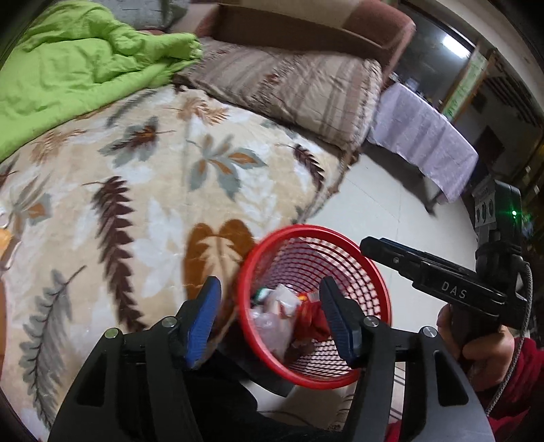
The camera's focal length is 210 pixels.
Operator: How far is it from the surface at <318, 161> over to the surface at <439, 202>? Round it. Write numbers in words.
Robot: One hundred eighty-four centimetres
Operator: From where the camera stands, is the surface at <249, 191> or the surface at <246, 147> closer?
Robot: The surface at <249, 191>
Operator: What is the distance between the camera and the surface at <318, 161>? Round it. Write numbers in words.
Robot: Forty-three centimetres
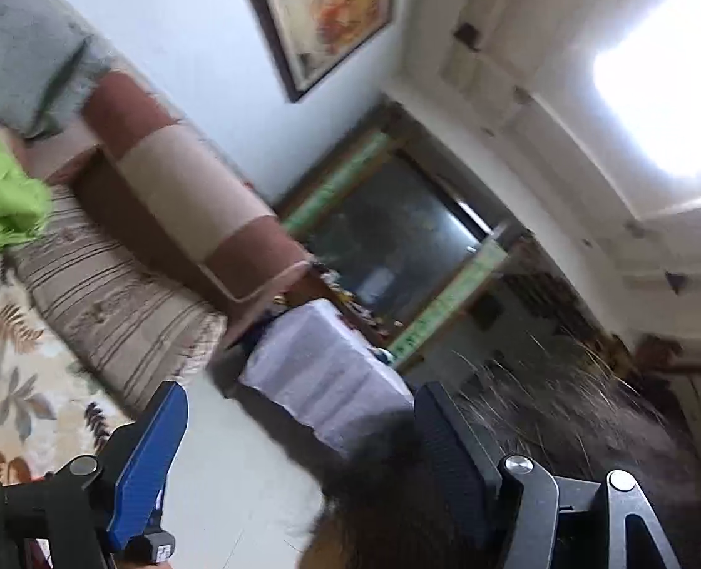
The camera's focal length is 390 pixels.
Operator: How far is it from the surface at <414, 250> over to the surface at <69, 188>? Round it. Write numbers in words.
Robot: Three hundred six centimetres
Operator: From where the camera stands, is the surface at <406, 207> or the surface at <194, 216> closer?
Robot: The surface at <194, 216>
Operator: What is the distance between the camera and the surface at <315, 295>? Round it. Write numbers in words.
Robot: Three hundred twenty centimetres
